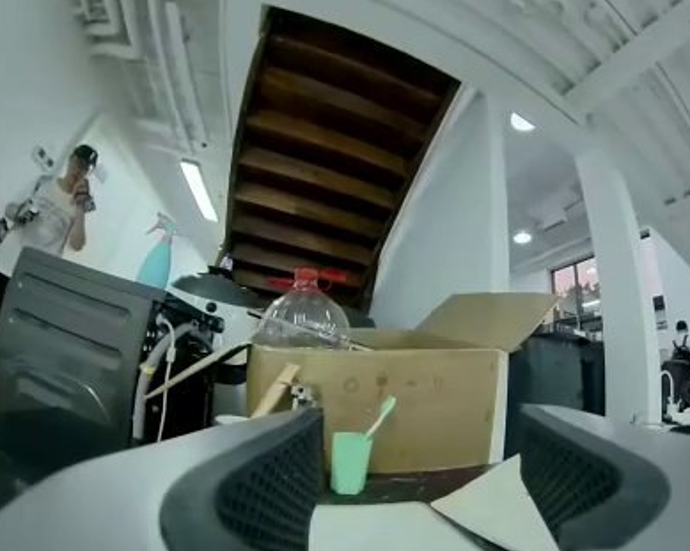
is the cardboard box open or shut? open, with a flap sticking out
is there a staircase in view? yes, there's a dark wooden staircase seen from underneath.
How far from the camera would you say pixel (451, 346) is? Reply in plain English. 2.4 feet or so.
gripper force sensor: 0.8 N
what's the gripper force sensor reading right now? the gripper force sensor reads 0.8 N.
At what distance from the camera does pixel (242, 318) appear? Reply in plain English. Maybe 4.5 feet.
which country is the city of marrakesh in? morocco
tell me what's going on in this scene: the gripper is facing a small green cup with a toothbrush in it, with a cardboard box and a big clear plastic bottle behind it. a person in a cap stands off to the left near a dark appliance-like panel and a spray bottle. the room has white walls, ceiling lights and wooden stairs overhead.
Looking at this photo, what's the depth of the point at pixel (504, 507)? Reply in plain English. The depth is 0.8 feet.
